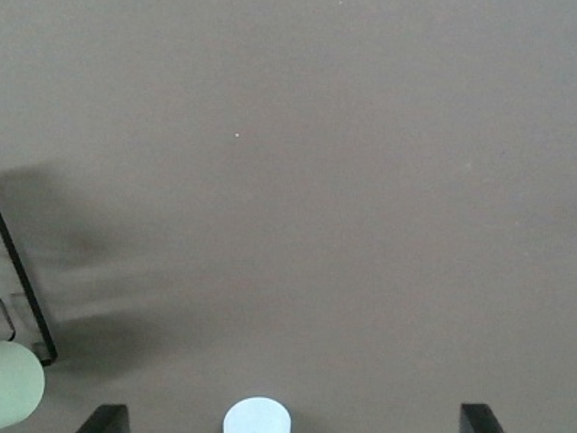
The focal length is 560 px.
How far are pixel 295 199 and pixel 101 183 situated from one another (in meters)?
0.187

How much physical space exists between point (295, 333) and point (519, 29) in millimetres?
380

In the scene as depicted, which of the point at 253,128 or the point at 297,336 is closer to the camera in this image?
the point at 253,128

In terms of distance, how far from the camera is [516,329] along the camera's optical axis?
62.2 centimetres

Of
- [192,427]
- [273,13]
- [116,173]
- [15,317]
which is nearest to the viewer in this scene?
[273,13]

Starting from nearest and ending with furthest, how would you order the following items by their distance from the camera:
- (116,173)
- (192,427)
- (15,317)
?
1. (116,173)
2. (15,317)
3. (192,427)

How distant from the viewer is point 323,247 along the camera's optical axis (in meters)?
0.579

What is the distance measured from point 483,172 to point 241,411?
14.29 inches

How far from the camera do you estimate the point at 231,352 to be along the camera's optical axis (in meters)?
0.609

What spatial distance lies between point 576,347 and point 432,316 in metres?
0.185

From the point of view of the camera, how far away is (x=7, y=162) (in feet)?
1.759

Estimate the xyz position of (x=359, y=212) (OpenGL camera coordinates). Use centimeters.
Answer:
(7.3, 0.4, -57.0)

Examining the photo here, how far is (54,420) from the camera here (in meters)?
0.622

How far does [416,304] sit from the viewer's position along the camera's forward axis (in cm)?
60.5

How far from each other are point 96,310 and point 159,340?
7.1cm

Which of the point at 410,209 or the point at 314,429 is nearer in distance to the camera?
the point at 410,209

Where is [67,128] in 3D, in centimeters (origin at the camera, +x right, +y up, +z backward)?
(-20.3, 8.1, -53.0)

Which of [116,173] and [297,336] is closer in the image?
[116,173]

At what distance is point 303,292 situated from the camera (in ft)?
1.945

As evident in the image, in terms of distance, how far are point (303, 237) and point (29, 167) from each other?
26.8 cm

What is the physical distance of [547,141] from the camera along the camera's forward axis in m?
0.558

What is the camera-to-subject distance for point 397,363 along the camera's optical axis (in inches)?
24.64

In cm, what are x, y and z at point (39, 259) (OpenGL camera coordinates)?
(-24.4, -4.3, -56.6)
